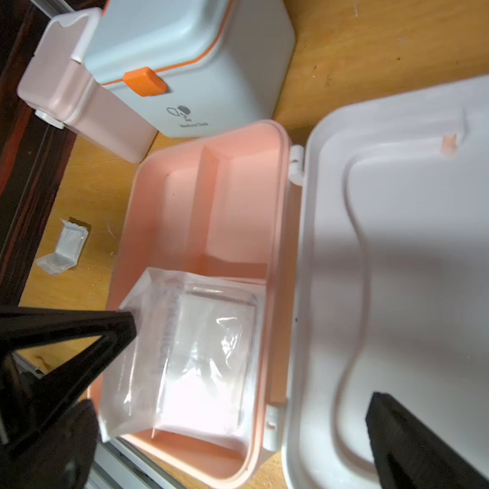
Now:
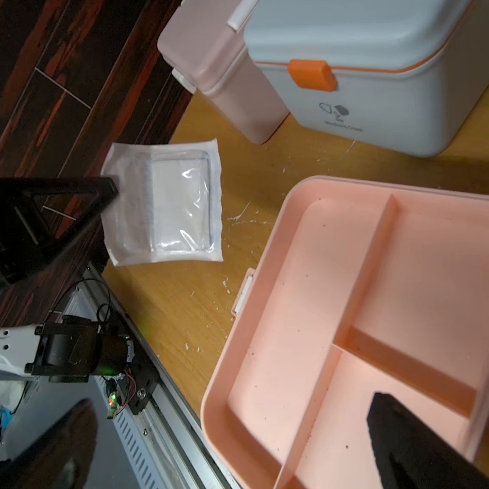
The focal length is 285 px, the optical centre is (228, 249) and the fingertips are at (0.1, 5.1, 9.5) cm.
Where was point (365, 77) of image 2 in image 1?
[180, 72]
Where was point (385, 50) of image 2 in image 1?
[180, 45]
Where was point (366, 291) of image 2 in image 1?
[207, 227]
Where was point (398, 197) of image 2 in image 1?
[209, 146]
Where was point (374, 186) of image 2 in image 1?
[191, 144]
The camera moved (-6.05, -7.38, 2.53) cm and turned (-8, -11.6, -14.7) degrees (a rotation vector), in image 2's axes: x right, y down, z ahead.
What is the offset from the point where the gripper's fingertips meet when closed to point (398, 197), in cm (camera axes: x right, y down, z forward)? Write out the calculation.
Same point in image 1: (209, 146)
Lens distortion: small
With the camera's turn undone = (209, 146) rotated by (8, 11.6, 14.7) degrees = (302, 102)
Disparity in x = 302 − 398 = -96 px
Pixels from centre = 302 − 228 = 74 px
Depth = (focal length × move right − pixels from centre × move ahead) ÷ disparity = (285 × (-6.05) − 74 × 2.53) ÷ (-96) = (-1724.25 − 187.22) ÷ (-96) = -1911.47 ÷ (-96) = 19.9 cm
Right of the camera ≈ 11.8 cm
Down from the camera ≈ -3.4 cm
Offset = (right, down, depth) − fingertips = (11.8, -3.4, 19.9) − (0.1, 5.1, 9.5) = (11.7, -8.5, 10.4) cm
Between the fingers? no
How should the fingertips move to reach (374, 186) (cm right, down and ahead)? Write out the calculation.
Same point in image 1: (191, 144)
Lens distortion: small
With the camera's turn undone = (191, 144) rotated by (8, 11.6, 14.7) degrees = (283, 97)
Disparity in x = 283 − 374 = -91 px
Pixels from centre = 283 − 228 = 55 px
Depth = (focal length × move right − pixels from centre × move ahead) ÷ disparity = (285 × (-6.05) − 55 × 2.53) ÷ (-91) = (-1724.25 − 139.15) ÷ (-91) = -1863.4 ÷ (-91) = 20.5 cm
Right of the camera ≈ 10.5 cm
Down from the camera ≈ -4.2 cm
Offset = (right, down, depth) − fingertips = (10.5, -4.2, 20.5) − (0.1, 5.1, 9.5) = (10.4, -9.3, 11.0) cm
Between the fingers? no
